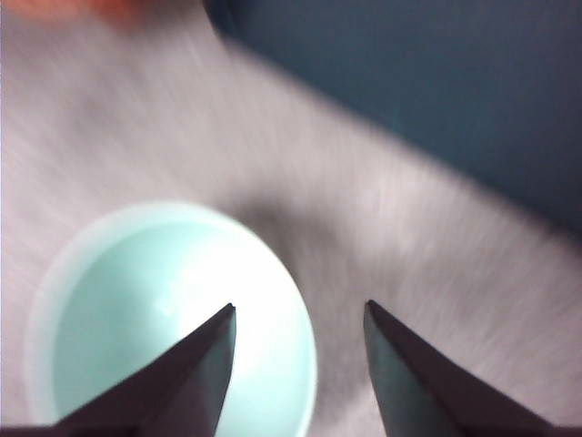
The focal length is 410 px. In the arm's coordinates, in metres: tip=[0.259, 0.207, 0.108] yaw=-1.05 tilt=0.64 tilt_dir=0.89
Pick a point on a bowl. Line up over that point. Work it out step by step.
Bowl: pixel (150, 270)
Where the gripper would land: (342, 314)
Offset right in the image ≈ -0.092 m
Offset up in the image ≈ 0.020 m
Image right, in the arm's axes = (cos(yaw), sin(yaw)) = (cos(-1.05), sin(-1.05)) = (0.498, -0.867)
Image up, in the arm's axes = (-sin(yaw), cos(yaw)) = (0.867, 0.498)
Move = offset right * image right + offset up * image up = -0.092 * (0.498, -0.867) + 0.020 * (0.867, 0.498) = (-0.028, 0.090) m
Target = tip + move = (0.259, 0.207) + (-0.028, 0.090) = (0.231, 0.297) m
Length of the move = sqrt((-0.028)^2 + 0.090^2) = 0.094 m
Lined up before moving (within 0.02 m)? 0.094 >= 0.02, so no
